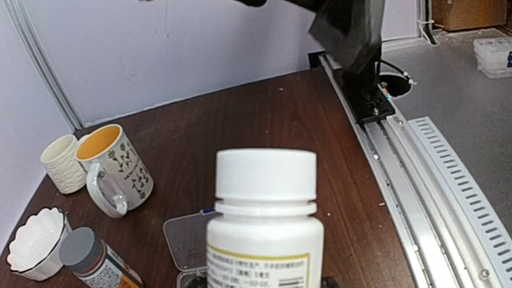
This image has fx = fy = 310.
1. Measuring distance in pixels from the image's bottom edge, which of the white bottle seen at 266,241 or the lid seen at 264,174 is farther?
the lid
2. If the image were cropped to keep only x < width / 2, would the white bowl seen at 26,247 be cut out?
no
